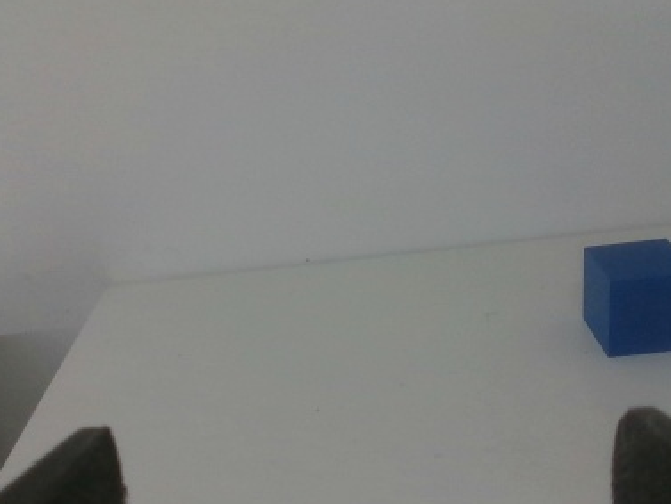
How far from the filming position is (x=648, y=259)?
478 mm

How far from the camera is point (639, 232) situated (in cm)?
63.9

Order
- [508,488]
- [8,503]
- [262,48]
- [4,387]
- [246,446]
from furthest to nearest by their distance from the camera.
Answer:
[4,387] → [262,48] → [246,446] → [508,488] → [8,503]

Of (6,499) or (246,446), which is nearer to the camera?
(6,499)

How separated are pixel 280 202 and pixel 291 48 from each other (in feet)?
0.383

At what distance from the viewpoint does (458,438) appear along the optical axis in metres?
0.424

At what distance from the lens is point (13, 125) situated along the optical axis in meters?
0.603

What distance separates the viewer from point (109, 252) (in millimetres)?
644

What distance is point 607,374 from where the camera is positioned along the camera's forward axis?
1.514 feet

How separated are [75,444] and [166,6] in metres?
0.512

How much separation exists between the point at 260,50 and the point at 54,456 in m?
0.511

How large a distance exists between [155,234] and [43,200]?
8.7 centimetres

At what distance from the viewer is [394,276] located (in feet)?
2.027

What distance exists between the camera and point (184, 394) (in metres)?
0.498

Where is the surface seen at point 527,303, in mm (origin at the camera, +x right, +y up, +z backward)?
(132, -35, -551)

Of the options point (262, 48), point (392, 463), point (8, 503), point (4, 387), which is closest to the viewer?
point (8, 503)

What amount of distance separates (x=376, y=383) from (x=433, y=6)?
0.895ft

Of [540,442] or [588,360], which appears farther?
[588,360]

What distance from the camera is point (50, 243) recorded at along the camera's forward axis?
64.0cm

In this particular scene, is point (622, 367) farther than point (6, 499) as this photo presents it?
Yes

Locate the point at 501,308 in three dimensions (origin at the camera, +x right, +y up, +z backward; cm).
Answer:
(11.3, -3.9, -55.0)

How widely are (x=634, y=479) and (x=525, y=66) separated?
1.707ft

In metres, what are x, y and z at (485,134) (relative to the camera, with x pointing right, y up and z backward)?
(0.113, 0.089, -0.612)
